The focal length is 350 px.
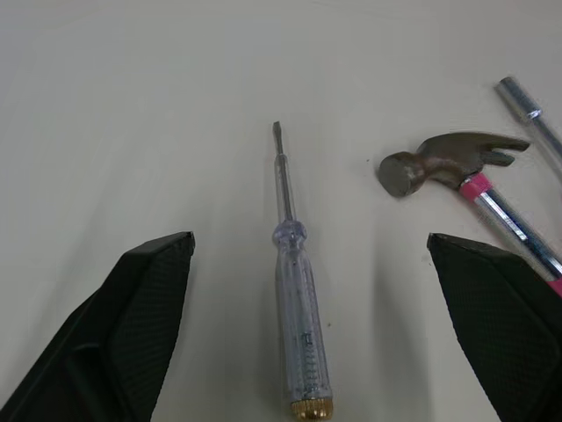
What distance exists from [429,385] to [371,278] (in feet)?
0.127

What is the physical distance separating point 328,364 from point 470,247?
0.188 ft

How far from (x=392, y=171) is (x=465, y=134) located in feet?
0.155

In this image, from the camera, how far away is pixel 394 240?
0.459ft

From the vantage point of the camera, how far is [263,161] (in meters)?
0.157

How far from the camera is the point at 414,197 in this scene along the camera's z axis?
15.5 cm

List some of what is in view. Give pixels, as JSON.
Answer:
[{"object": "clear-handled screwdriver", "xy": [297, 298]}]

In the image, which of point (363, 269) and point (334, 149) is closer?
point (363, 269)

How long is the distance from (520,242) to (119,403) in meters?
0.156

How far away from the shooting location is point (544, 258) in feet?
0.463

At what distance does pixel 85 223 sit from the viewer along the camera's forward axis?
0.130 metres

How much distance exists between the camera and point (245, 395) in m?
0.102

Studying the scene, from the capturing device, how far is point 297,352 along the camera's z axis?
10.7 centimetres

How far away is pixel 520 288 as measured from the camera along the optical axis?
65 millimetres

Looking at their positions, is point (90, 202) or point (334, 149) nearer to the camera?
point (90, 202)

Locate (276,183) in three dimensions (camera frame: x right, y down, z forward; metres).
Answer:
(-0.003, -0.012, 0.150)

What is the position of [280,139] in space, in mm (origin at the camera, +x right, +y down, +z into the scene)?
(-1, -34, 165)

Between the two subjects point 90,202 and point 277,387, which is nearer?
point 277,387
